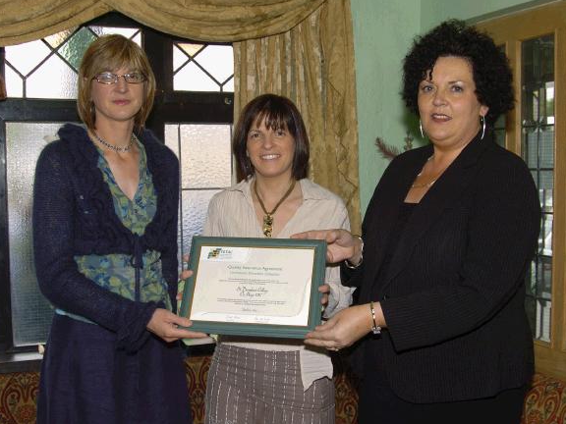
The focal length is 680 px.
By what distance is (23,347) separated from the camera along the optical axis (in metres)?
3.71

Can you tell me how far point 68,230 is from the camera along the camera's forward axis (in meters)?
2.09

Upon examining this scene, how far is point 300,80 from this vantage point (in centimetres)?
388

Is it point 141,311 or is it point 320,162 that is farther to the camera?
point 320,162

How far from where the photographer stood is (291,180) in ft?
8.67

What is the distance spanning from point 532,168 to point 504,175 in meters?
1.78

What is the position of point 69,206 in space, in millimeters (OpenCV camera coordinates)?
(-658, -17, 2102)

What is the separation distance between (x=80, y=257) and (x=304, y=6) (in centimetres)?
223

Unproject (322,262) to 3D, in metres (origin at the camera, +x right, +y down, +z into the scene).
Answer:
(0.13, 0.16, 2.17)

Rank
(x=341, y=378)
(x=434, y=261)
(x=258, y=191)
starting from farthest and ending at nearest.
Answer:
(x=341, y=378) → (x=258, y=191) → (x=434, y=261)

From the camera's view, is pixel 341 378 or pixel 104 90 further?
pixel 341 378

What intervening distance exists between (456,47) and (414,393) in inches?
41.7

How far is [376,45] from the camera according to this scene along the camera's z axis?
13.7ft

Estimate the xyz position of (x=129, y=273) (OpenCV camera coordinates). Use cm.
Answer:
(-49, 20, 217)

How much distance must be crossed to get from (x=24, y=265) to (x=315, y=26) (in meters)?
2.10

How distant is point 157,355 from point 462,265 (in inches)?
40.7

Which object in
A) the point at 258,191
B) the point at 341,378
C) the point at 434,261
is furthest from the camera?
the point at 341,378

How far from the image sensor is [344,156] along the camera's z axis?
12.9ft

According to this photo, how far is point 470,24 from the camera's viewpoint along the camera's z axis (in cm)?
383

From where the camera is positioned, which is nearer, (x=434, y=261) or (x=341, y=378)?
(x=434, y=261)

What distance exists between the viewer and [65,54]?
3732 mm

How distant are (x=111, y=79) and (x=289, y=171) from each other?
0.76 metres

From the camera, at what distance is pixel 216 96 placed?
13.1ft
